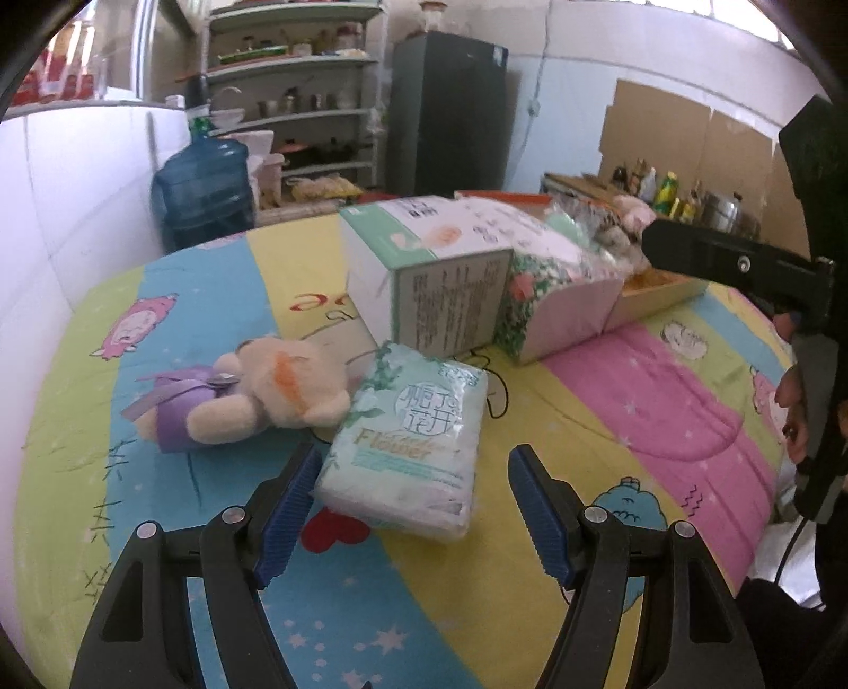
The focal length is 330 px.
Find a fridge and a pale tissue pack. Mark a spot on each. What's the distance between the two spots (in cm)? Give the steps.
Fridge: pixel (449, 142), depth ≈ 162.4 cm
Pale tissue pack: pixel (398, 465), depth ≈ 10.5 cm
Offset in the image plane ≈ 136.2 cm
Depth offset = 162.4 - 10.5 = 151.9 cm
Distance = √(offset in the image plane² + depth offset²) = √(136.2² + 151.9²) = 204.0 cm
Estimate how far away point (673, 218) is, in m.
1.025
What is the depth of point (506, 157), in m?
1.885
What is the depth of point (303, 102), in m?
1.426
